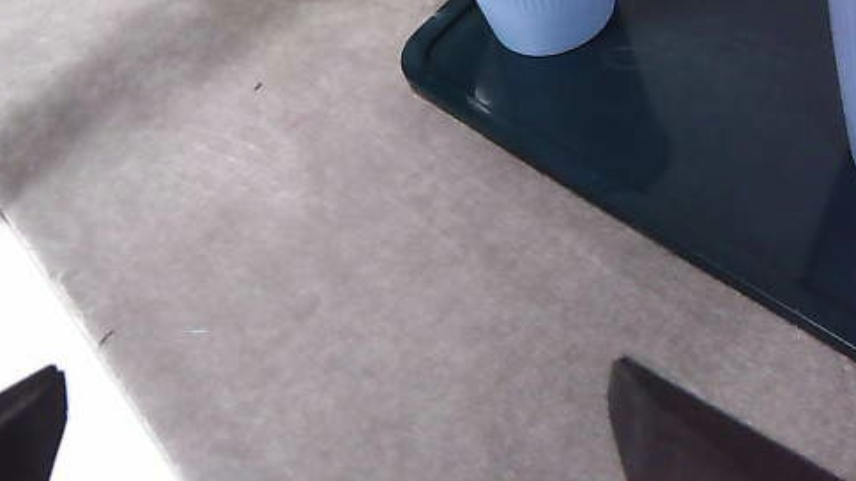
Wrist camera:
Relative to my fingers, the tray at x=690, y=122 is on my right.
The approach-axis offset between the TCP and the tray at x=690, y=122 is 0.204 m.
